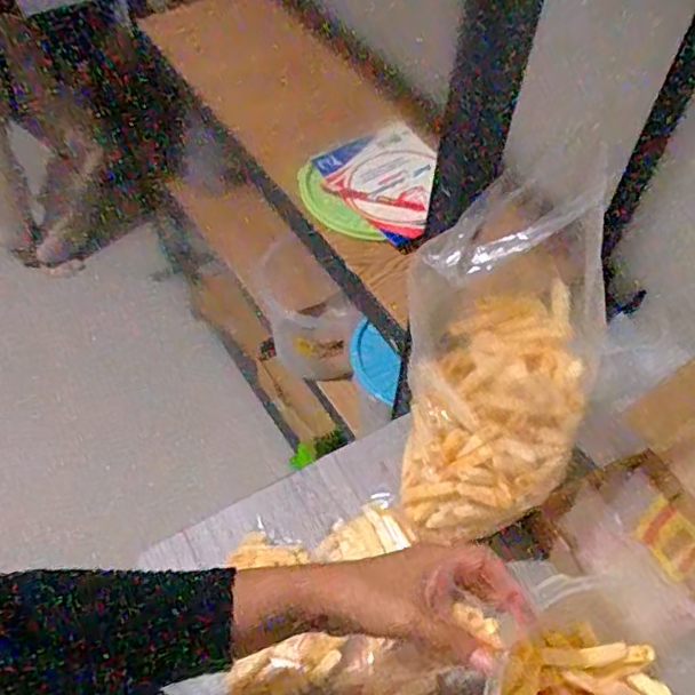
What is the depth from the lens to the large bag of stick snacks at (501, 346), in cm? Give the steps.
Edge pixels: (508, 172), (491, 535)
Real size across the view ~ 36.4 cm
Apparent size = sqrt((508 - 491)**2 + (535 - 172)**2) = 363 px
Focal length ~ 650 px
Depth = focal length * real size / apparent size = 650 * 36.4 / 363 = 65.2 cm
